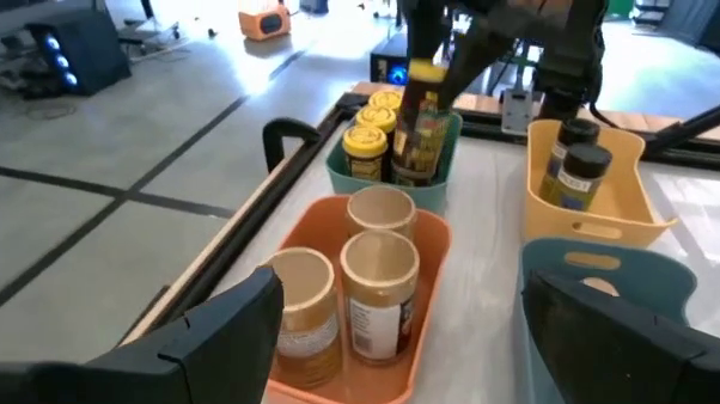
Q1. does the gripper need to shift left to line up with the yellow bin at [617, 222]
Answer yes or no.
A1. no

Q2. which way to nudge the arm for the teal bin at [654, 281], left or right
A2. right

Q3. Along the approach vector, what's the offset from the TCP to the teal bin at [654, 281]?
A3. approximately 20.5 cm

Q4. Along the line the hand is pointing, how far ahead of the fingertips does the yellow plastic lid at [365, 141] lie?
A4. approximately 33.0 cm

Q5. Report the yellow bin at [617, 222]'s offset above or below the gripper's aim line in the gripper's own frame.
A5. 7.4 cm down

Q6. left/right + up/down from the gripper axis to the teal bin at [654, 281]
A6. 24.4 cm right, 11.3 cm down

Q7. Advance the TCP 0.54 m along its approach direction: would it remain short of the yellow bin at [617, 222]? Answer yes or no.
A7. no

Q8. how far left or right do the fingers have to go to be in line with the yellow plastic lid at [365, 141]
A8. 1.3 cm left

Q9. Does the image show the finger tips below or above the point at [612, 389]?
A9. above

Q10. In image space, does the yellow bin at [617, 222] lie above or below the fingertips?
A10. above

